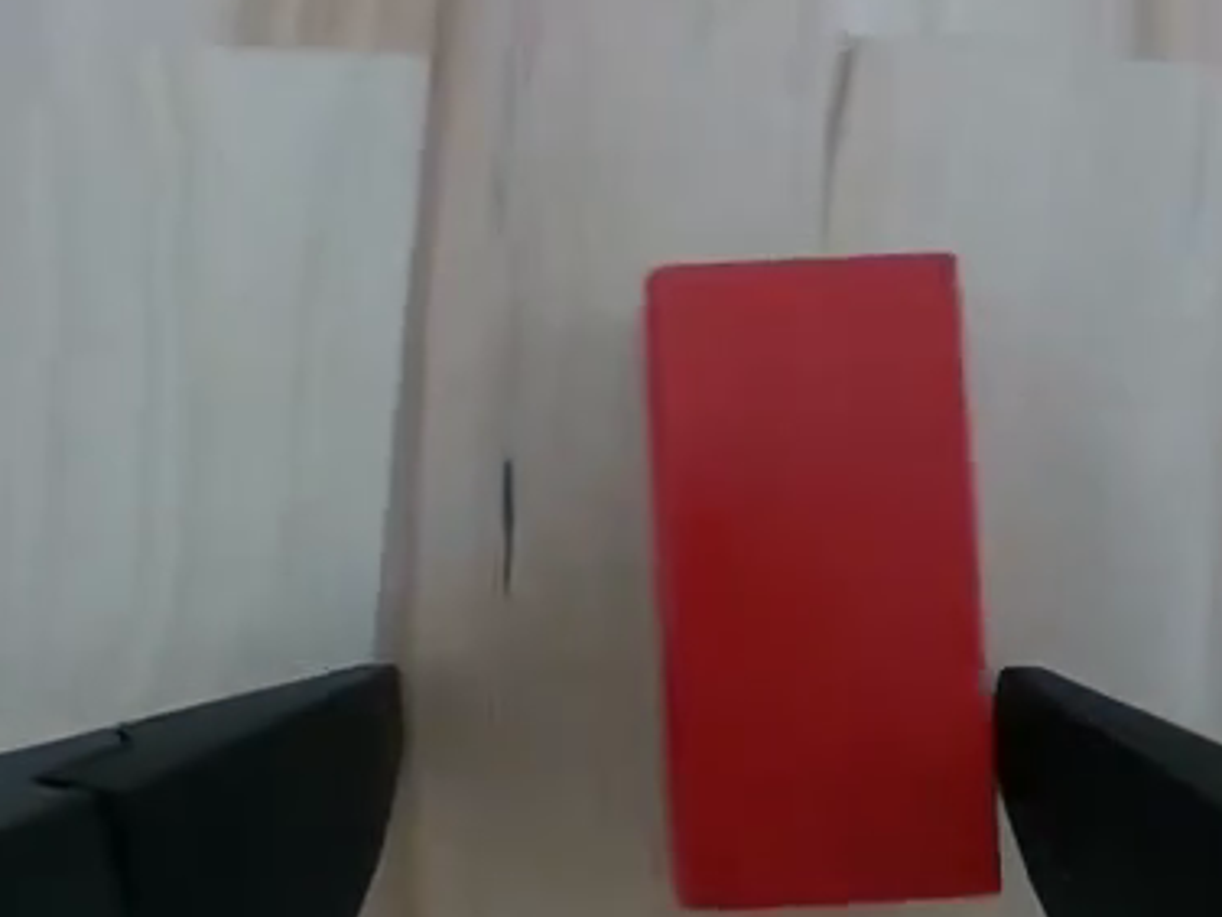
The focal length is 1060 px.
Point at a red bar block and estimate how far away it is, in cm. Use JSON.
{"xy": [817, 577], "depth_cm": 9.3}
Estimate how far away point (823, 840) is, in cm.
9.1
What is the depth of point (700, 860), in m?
0.092
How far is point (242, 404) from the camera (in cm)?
11.6
